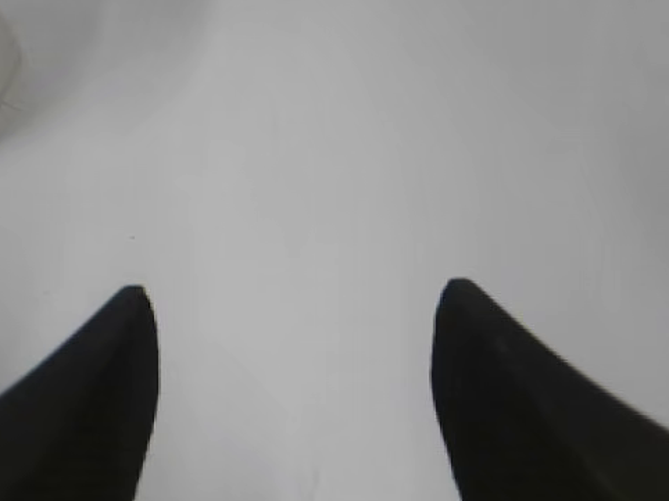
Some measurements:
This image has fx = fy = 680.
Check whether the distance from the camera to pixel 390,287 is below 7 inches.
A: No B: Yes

A

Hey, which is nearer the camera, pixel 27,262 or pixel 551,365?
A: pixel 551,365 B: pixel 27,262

A

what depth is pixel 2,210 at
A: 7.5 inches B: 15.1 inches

B

